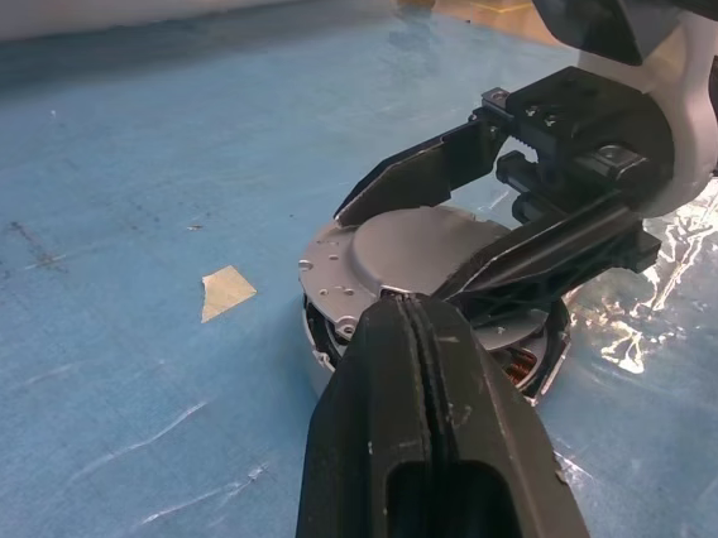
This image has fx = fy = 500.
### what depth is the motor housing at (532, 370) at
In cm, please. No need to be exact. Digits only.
17

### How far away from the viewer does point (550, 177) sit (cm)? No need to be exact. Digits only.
18

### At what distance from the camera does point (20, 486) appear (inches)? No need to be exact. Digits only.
6

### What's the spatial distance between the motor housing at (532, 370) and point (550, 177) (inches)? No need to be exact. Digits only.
3

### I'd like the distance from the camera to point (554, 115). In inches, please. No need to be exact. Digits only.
7

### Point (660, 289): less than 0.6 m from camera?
Yes

